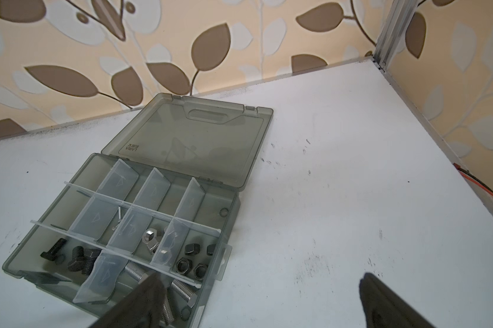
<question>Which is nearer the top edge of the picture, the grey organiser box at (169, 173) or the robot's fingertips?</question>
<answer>the grey organiser box at (169, 173)</answer>
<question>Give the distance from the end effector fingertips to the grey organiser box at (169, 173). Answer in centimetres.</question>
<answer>30.2</answer>
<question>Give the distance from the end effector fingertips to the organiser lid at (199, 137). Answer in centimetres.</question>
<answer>37.3</answer>
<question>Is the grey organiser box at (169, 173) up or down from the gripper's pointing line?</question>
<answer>down</answer>
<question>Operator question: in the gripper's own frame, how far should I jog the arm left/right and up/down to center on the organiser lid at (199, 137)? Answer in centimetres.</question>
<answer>12.9 to the left; 4.3 down</answer>
